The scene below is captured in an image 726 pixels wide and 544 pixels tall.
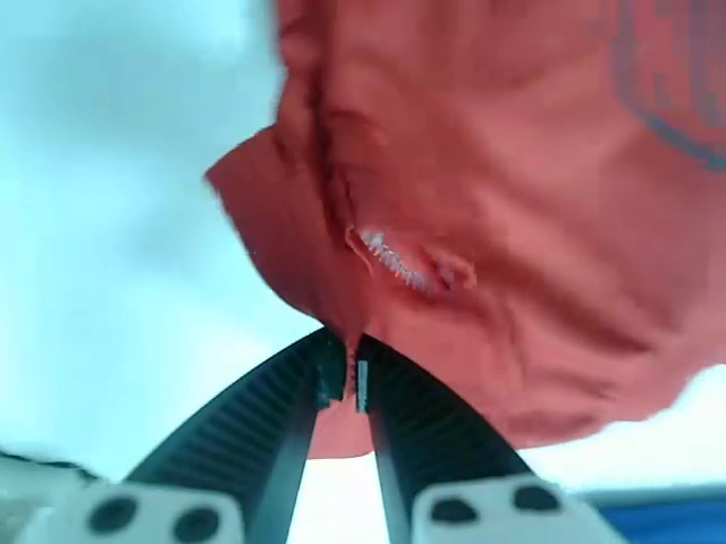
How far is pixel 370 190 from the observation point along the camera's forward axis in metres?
0.162

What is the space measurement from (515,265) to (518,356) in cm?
3.5

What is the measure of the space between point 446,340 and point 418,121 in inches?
3.01

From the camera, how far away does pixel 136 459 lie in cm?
21.3

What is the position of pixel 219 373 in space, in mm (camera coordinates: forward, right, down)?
(197, -60, 39)

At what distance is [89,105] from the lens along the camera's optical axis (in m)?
0.158

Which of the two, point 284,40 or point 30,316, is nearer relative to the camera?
point 284,40

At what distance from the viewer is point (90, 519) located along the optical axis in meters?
0.070

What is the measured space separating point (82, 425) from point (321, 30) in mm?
176

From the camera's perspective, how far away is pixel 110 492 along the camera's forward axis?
75 mm

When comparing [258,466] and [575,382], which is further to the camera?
[575,382]

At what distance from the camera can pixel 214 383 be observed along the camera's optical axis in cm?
19.9

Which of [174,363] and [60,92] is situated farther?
[174,363]

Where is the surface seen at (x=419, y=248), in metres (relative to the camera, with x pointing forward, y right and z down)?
(0.171, 0.015, -0.008)

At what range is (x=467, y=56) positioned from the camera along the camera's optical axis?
14.9 centimetres

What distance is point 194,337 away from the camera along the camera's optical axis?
0.191 meters

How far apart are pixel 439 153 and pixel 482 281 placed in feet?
0.153

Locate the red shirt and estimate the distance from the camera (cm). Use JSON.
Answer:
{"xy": [488, 204], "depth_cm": 16.6}
